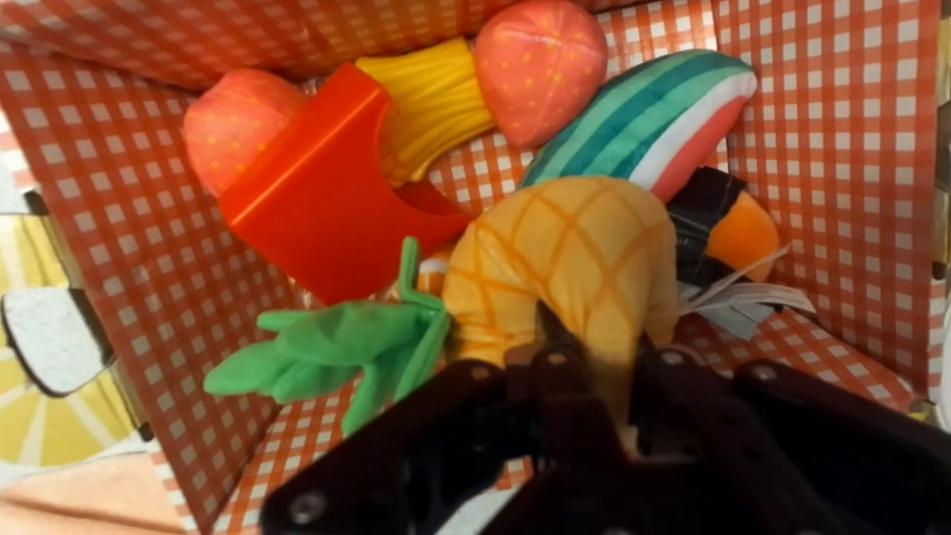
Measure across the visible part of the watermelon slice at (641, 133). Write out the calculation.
Real size ≈ 4.5 cm
Endpoints: (598, 91), (687, 179)
Size in the image = √((687 − 598)² + (179 − 91)²) = 125 px
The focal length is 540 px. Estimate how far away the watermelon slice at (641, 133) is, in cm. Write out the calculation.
Depth = focal length × real size ÷ size in the image = 540 × 4.5 ÷ 125 = 19.4 cm
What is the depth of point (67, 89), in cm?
16.7
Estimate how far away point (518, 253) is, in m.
0.16
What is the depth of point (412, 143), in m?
0.21
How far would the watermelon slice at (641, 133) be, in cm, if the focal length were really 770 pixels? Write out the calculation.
Depth = focal length × real size ÷ size in the image = 770 × 4.5 ÷ 125 = 27.7 cm
